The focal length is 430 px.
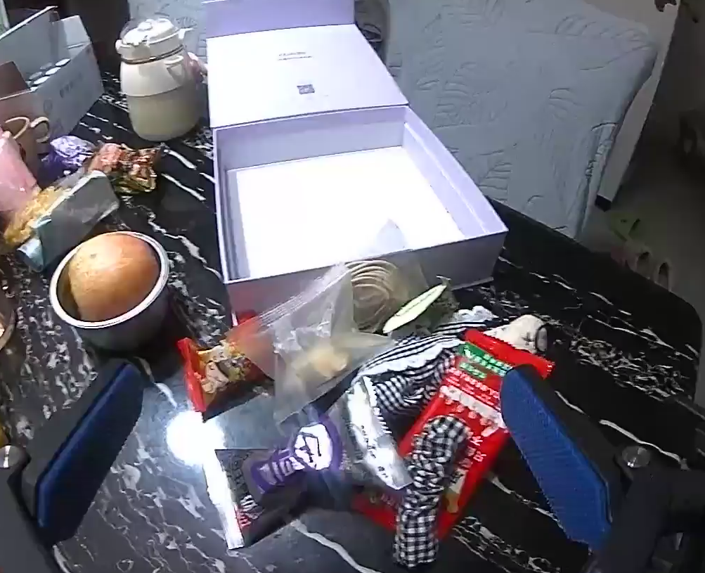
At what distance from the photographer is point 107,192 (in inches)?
14.96

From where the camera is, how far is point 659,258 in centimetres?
138.5

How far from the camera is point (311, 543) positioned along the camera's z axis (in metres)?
0.231

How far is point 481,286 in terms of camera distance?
369 mm

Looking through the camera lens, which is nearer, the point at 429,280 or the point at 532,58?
the point at 429,280

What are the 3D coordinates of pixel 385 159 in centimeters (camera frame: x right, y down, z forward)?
(3.9, -14.5, 48.1)

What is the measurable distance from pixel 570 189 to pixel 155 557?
673 mm

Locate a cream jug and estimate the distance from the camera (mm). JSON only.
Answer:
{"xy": [162, 86], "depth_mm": 437}

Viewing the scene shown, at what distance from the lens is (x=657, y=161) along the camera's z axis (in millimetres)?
1886

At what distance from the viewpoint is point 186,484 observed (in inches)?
9.78

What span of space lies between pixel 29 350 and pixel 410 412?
0.317 metres

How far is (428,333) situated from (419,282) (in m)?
0.050

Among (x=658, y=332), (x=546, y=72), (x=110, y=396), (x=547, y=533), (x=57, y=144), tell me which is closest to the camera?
(x=110, y=396)

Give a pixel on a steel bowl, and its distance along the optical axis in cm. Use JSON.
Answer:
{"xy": [121, 335], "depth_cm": 27.8}

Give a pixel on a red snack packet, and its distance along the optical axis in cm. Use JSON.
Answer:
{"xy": [467, 416], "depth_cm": 24.6}

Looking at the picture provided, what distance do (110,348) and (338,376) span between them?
0.178 metres

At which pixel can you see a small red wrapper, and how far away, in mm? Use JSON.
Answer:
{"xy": [224, 370], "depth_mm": 278}

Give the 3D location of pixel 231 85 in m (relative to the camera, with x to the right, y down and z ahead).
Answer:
(-0.141, -0.236, 0.455)

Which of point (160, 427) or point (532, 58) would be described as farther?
point (532, 58)

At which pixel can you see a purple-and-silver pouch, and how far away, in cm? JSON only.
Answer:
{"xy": [296, 466], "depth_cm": 21.2}

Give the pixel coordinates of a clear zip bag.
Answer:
(318, 345)

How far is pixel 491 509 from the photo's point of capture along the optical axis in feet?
0.808

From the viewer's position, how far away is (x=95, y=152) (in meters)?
0.429
